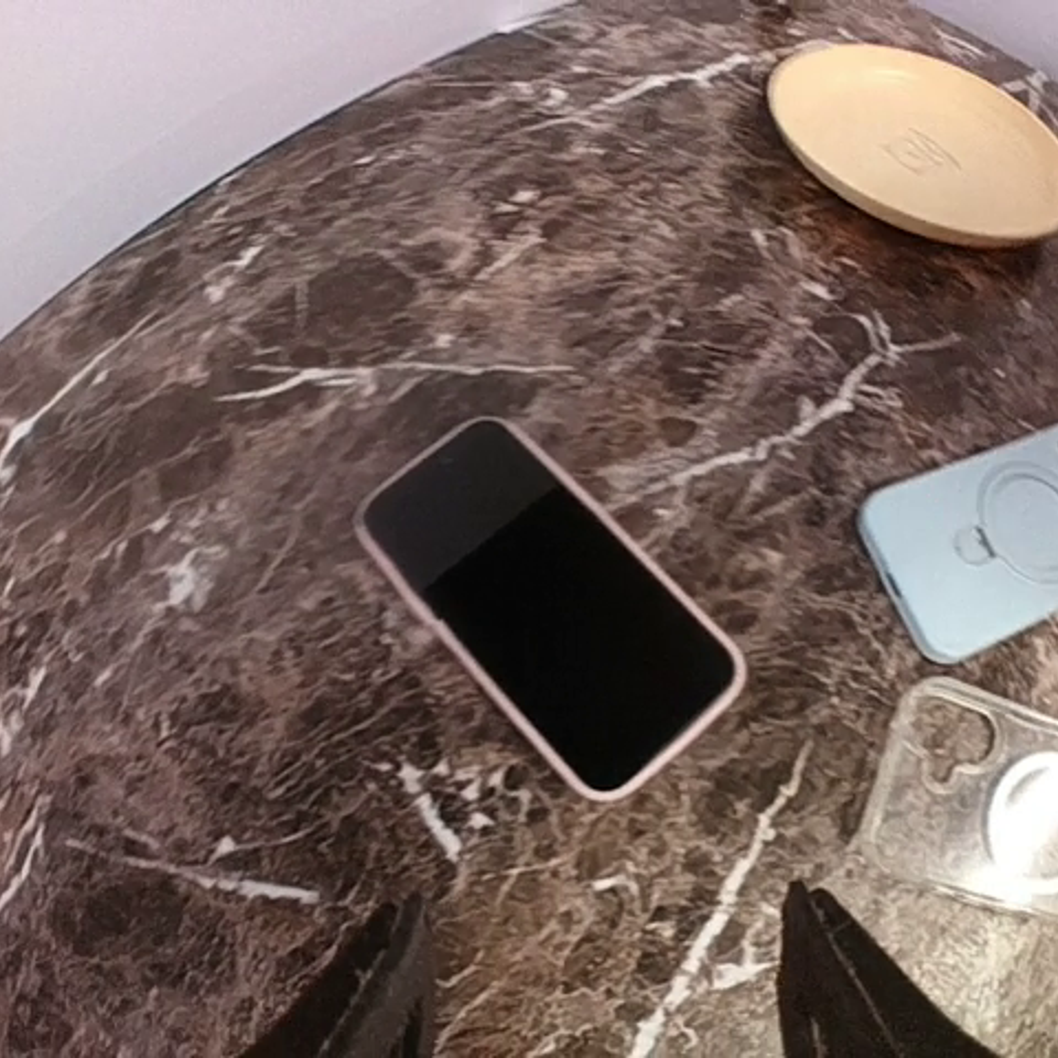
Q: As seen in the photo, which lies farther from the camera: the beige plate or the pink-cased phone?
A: Seen from the camera, of the beige plate and the pink-cased phone the further one is the beige plate.
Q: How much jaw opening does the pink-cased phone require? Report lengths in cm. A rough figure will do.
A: To fit around the pink-cased phone, the fingers should spread 8 centimetres.
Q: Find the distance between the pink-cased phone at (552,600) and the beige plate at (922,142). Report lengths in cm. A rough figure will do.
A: The straight-line distance between the pink-cased phone and the beige plate is 38 centimetres.
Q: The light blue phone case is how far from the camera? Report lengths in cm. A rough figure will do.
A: From the lens, the light blue phone case is about 28 centimetres away.
